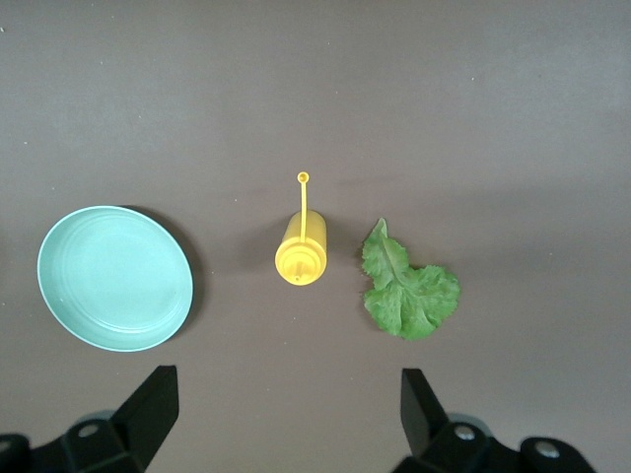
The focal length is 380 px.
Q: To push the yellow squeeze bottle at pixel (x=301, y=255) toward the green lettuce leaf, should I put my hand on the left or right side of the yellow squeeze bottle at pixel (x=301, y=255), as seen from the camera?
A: left
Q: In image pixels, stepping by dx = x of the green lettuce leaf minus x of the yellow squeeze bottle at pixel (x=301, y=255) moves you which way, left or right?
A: right
